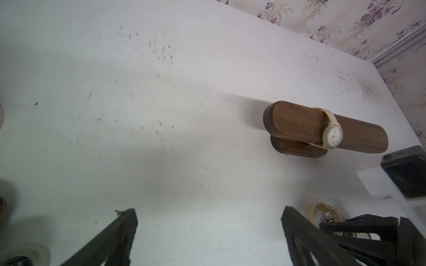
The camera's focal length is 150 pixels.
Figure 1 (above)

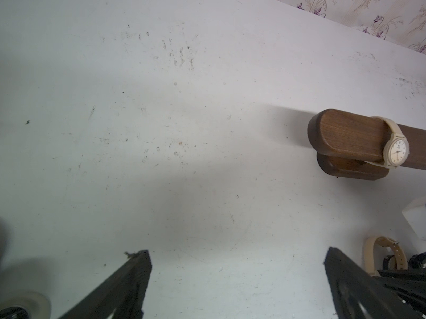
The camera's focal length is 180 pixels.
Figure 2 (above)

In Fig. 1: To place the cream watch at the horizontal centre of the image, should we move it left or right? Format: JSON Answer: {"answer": "left"}
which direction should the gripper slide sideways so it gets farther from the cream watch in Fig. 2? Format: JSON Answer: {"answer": "left"}
